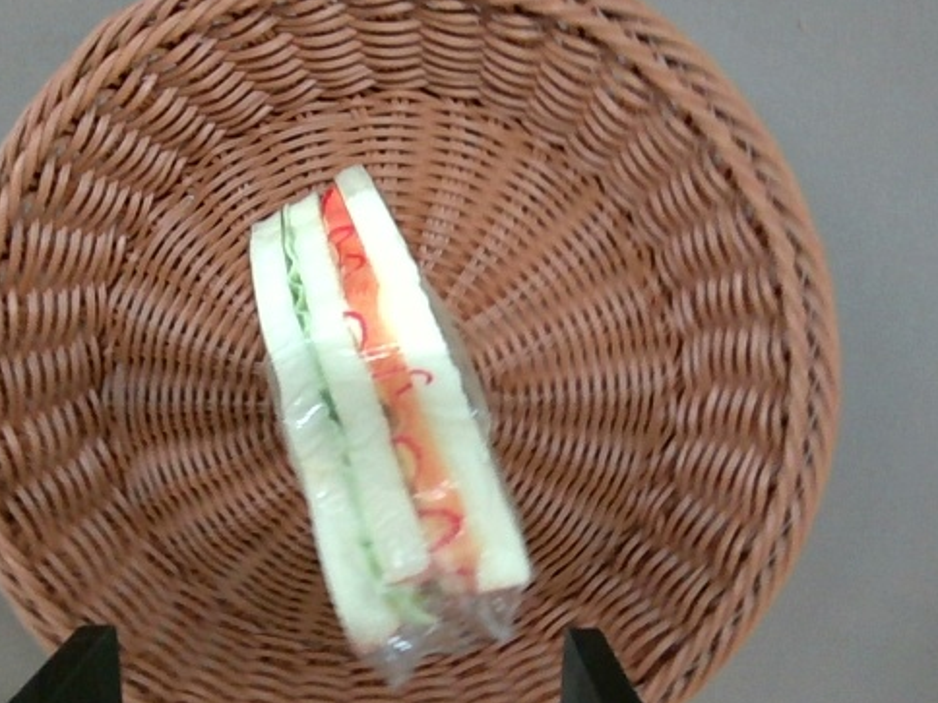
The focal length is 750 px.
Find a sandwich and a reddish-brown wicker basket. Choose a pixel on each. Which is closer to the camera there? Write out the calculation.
Sandwich: pixel (382, 448), depth ~ 19.0 cm
Reddish-brown wicker basket: pixel (650, 312), depth ~ 27.9 cm
Comparison: 19.0 < 27.9
Closer to the camera: sandwich
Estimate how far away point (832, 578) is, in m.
0.314
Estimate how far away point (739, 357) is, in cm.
25.7
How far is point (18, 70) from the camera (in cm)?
27.8
